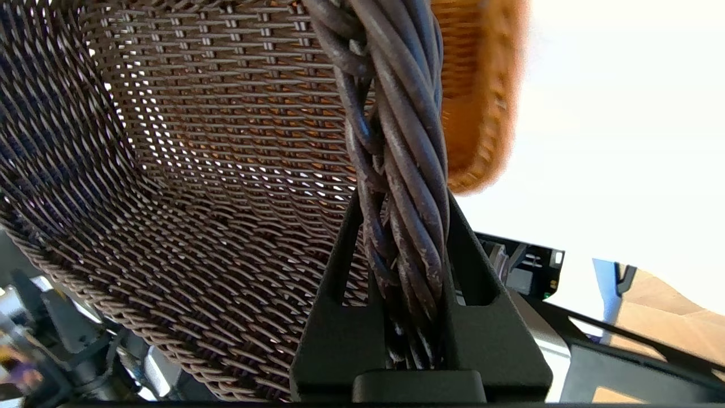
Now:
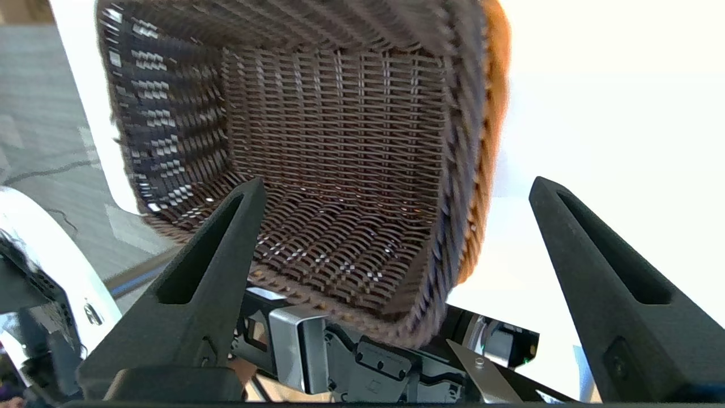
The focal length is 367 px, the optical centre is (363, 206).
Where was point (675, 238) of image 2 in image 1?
out of view
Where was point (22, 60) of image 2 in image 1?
out of view
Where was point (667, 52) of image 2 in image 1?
out of view
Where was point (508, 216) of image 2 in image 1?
[538, 120]
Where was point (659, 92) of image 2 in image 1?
out of view
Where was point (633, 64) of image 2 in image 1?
out of view
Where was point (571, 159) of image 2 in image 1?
[618, 38]
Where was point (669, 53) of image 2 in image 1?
out of view
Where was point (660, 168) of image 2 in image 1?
out of view
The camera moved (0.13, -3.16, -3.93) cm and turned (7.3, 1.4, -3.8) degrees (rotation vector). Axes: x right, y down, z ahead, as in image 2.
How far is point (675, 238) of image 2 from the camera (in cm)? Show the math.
Match in image 1: out of view, so can't triangulate
Depth ≈ 28.4 cm
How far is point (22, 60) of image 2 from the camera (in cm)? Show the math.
Match in image 1: out of view, so can't triangulate
Depth ≈ 204.4 cm
